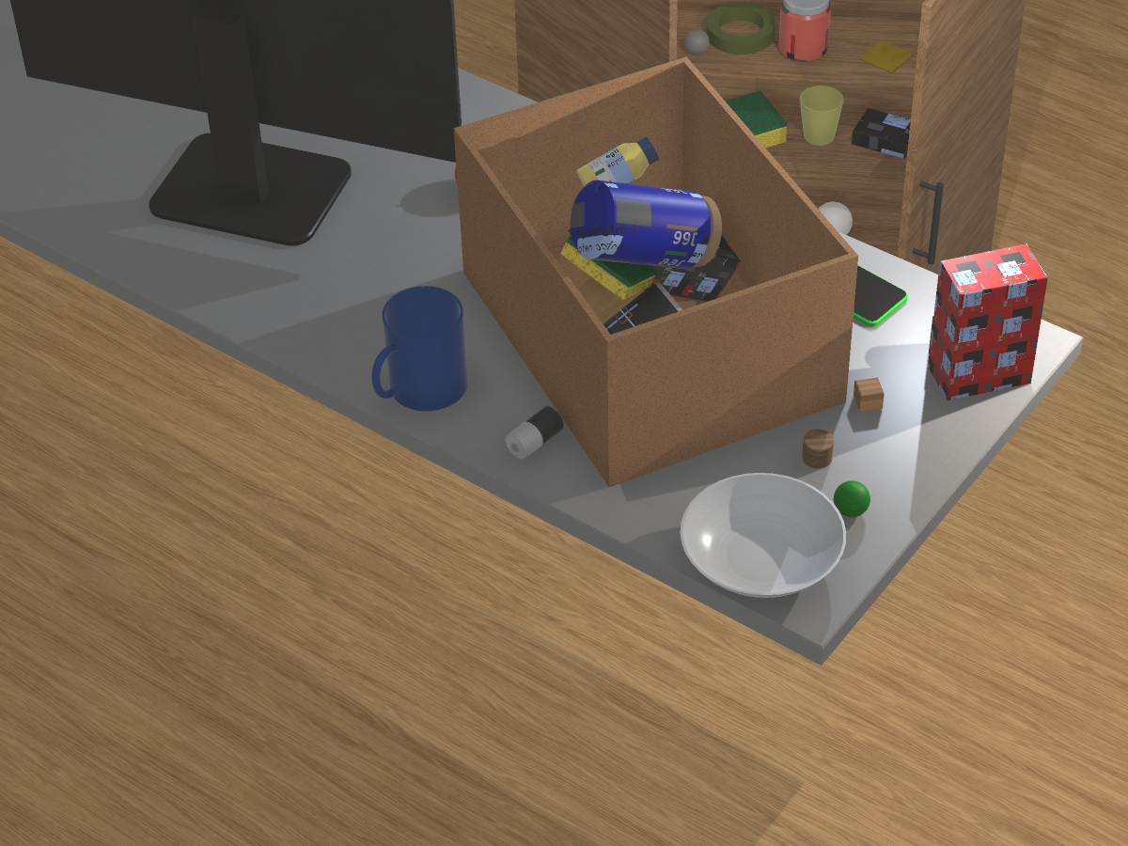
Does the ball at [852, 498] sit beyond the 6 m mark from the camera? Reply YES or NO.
NO
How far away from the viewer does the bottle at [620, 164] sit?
2.7 m
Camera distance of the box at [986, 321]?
2.7 m
